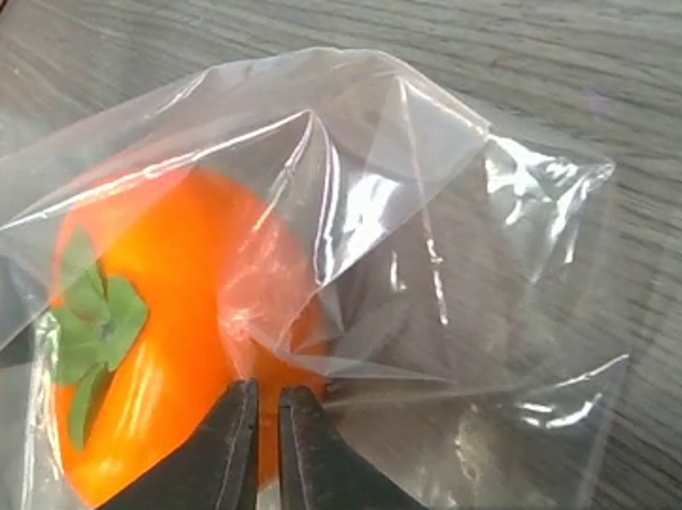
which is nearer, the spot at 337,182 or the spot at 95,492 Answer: the spot at 95,492
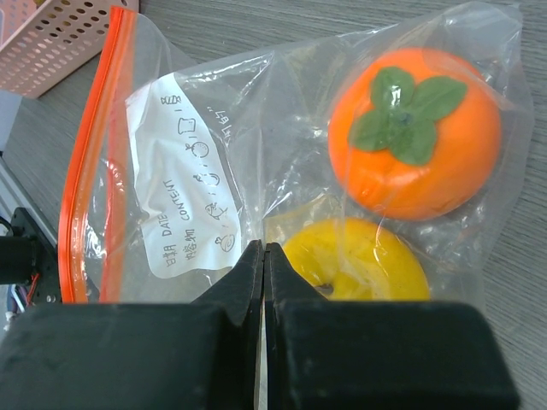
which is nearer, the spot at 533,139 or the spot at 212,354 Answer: the spot at 212,354
